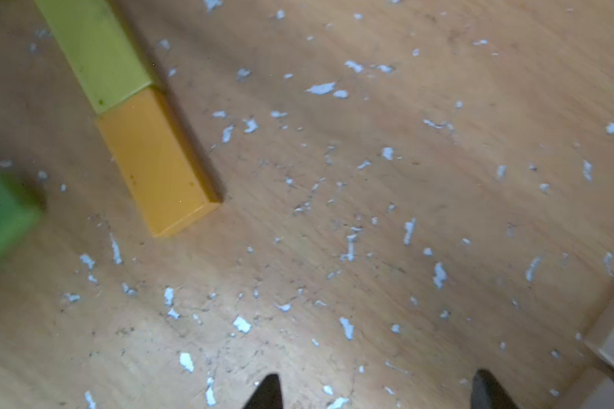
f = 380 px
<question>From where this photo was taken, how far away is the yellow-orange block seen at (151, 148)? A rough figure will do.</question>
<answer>18 centimetres</answer>
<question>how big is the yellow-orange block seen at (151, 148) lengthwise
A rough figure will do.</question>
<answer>6 centimetres</answer>
